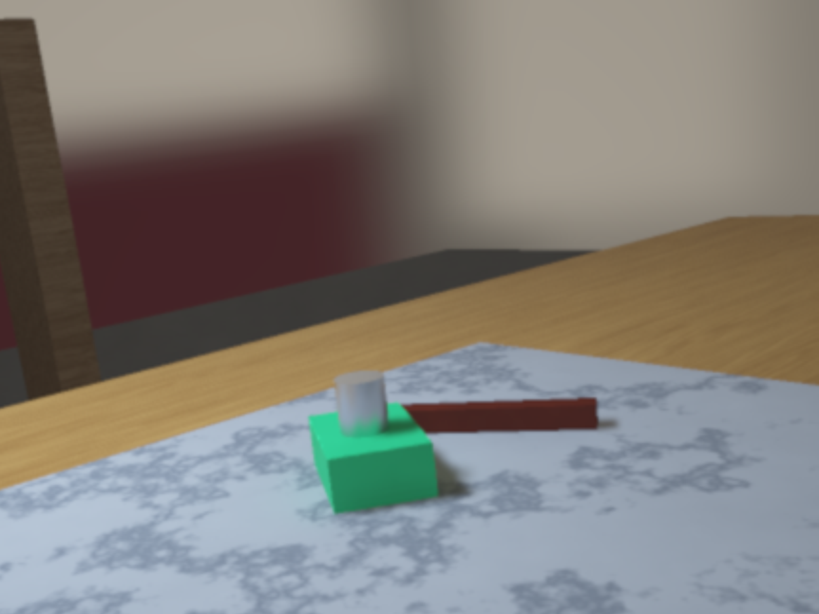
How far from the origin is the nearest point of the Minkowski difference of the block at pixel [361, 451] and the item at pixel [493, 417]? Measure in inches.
0.9

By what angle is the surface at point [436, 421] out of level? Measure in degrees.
88

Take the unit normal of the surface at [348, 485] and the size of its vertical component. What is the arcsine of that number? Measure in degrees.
0

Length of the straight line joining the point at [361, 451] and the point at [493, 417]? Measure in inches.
4.2

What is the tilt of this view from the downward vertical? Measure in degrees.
80

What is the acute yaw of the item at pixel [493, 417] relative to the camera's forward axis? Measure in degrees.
77

